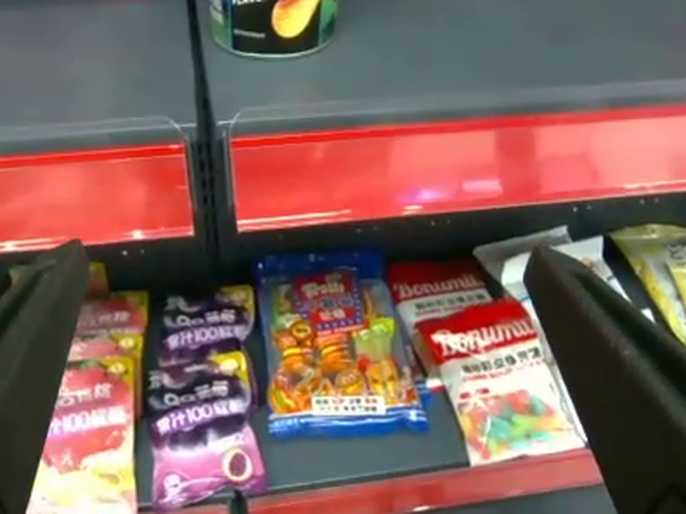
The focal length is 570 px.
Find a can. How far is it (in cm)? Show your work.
Pixel: (274, 2)
Edge pixels: (210, 12), (336, 12)
Size in the image = 336 - 210 = 126 px
Real size ≈ 6.2 cm
Depth = focal length × real size / size in the image = 570 × 6.2 / 126 = 28.0 cm
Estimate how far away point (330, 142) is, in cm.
23.1
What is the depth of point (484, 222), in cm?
73.8
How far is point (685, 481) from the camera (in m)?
0.079
